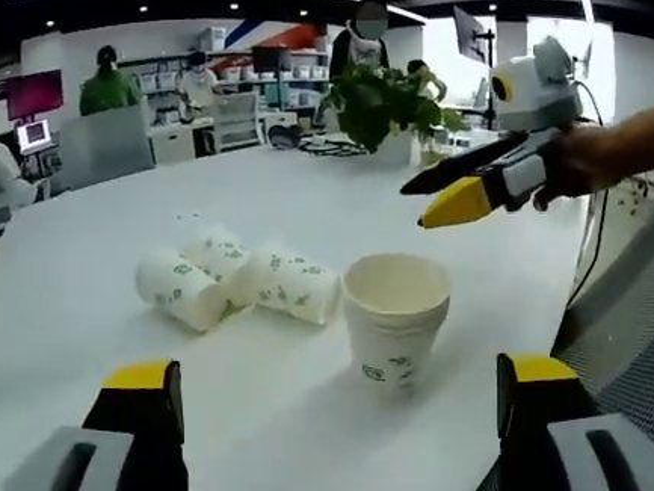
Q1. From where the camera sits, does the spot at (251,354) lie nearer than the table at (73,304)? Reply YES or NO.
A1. YES

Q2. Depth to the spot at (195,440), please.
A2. 19.5 centimeters

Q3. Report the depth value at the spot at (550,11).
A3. 319.6 centimeters

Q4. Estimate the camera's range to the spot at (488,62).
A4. 191.0 centimeters

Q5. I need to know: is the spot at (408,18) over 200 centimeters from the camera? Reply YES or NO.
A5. YES

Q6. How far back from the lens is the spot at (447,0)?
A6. 398.0 centimeters

